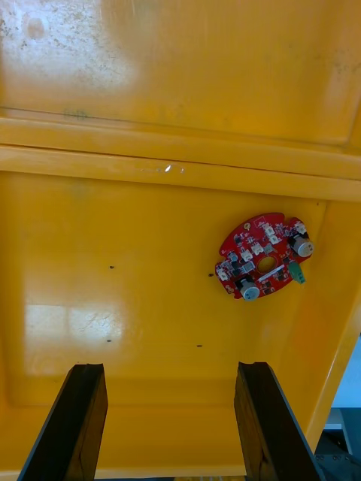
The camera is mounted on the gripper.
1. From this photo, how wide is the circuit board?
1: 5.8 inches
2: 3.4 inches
2
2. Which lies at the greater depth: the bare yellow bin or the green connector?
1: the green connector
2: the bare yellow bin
1
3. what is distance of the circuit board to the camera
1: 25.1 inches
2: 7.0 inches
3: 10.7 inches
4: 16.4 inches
3
